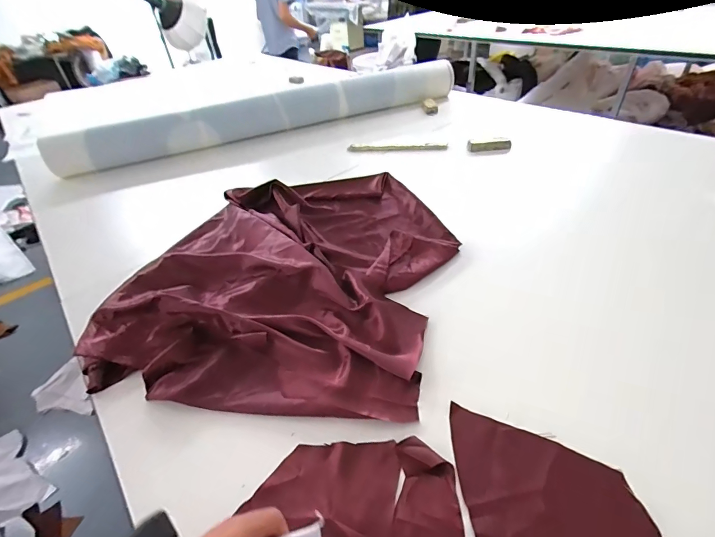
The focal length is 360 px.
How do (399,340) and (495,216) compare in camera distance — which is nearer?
(399,340)

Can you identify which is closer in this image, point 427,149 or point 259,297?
point 259,297

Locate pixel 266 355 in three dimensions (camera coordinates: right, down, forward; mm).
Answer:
(-169, 162, 679)

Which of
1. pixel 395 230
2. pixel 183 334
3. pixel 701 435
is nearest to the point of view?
pixel 701 435

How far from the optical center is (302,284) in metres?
0.79

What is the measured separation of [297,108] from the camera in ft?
5.28

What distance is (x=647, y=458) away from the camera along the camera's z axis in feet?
1.63

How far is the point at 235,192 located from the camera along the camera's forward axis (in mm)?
1102

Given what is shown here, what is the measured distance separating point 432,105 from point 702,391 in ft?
4.78

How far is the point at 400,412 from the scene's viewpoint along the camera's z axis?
22.87 inches

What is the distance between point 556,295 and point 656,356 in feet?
0.59

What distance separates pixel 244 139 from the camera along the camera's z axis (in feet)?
5.24

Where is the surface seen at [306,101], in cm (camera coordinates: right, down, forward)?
(-22.3, -73.1, 159.5)

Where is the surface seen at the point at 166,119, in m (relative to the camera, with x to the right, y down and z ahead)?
(-0.731, -0.570, 1.389)

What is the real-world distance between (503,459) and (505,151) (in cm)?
109.6

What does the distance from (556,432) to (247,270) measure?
0.67 meters

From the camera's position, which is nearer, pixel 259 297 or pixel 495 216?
pixel 259 297

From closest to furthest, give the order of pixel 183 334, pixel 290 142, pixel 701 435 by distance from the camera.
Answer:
pixel 701 435, pixel 183 334, pixel 290 142

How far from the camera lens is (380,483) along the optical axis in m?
0.50

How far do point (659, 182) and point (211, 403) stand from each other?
1309mm

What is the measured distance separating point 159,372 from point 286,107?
4.284 ft

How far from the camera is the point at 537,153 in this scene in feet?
4.19

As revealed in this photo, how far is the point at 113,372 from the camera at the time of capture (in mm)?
641
